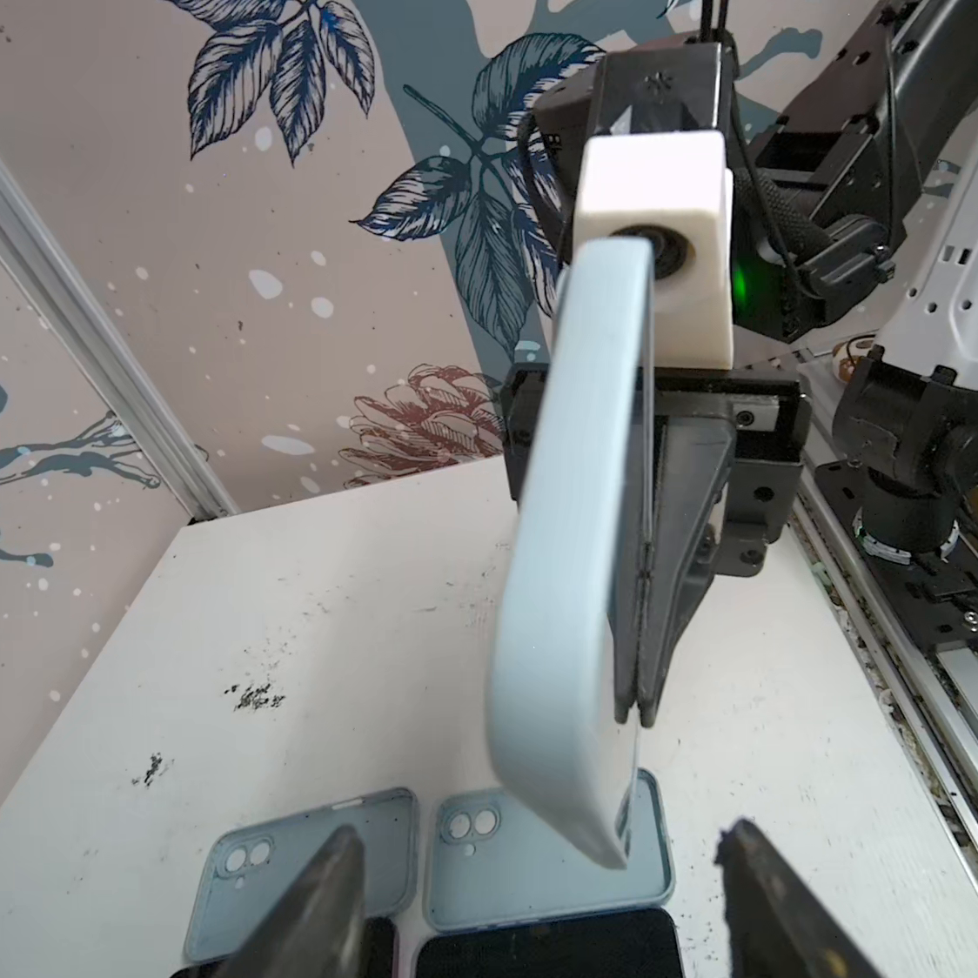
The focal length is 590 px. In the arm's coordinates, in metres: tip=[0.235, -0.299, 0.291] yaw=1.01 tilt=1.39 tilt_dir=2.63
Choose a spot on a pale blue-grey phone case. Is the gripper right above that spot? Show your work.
Pale blue-grey phone case: at (257, 860)
Going straight down, the gripper lands: below the image
Error right in the image ≈ -0.276 m
Error up in the image ≈ 0.140 m
Image right, in the arm's axes = (cos(yaw), sin(yaw)) = (cos(1.01), sin(1.01)) = (0.532, 0.847)
Image up, in the arm's axes = (-sin(yaw), cos(yaw)) = (-0.847, 0.532)
Move = error right · image right + error up · image up = -0.276 · (0.532, 0.847) + 0.140 · (-0.847, 0.532) = (-0.265, -0.159) m
Target = tip + move = (0.235, -0.299) + (-0.265, -0.159) = (-0.030, -0.458) m
Length of the move = √((-0.265)² + (-0.159)²) = 0.309 m
Lined up (within 0.02 m)? 0.309 ≥ 0.02, so no
